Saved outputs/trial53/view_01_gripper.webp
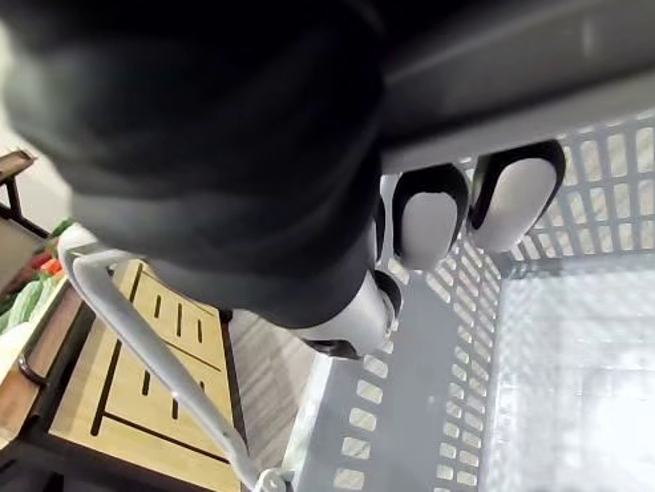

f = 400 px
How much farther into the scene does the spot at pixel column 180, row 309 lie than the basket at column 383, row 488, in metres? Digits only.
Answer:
1.169
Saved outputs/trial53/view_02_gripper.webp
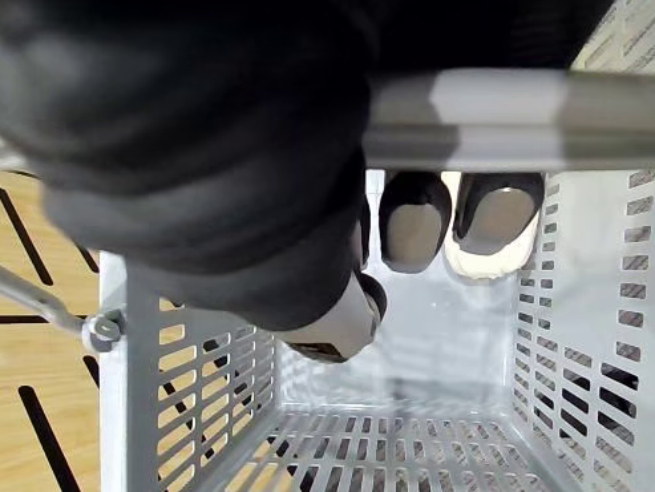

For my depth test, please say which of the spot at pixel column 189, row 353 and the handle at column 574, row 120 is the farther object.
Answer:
spot at pixel column 189, row 353
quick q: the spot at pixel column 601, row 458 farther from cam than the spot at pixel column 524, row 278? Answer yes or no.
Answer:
no
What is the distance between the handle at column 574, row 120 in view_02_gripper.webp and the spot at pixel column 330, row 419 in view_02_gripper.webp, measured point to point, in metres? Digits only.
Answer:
0.332
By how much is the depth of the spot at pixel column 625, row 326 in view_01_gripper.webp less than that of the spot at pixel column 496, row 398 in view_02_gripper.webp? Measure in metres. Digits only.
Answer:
0.074
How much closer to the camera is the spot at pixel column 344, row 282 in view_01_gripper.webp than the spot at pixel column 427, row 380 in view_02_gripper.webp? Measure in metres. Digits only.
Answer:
0.287
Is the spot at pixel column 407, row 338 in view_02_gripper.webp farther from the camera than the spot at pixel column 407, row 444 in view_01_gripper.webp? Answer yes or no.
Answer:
yes
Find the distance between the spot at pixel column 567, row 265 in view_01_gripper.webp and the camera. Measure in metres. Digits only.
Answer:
0.319
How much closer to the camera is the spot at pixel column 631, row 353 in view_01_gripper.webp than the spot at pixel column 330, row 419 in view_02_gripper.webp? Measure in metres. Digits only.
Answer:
0.074
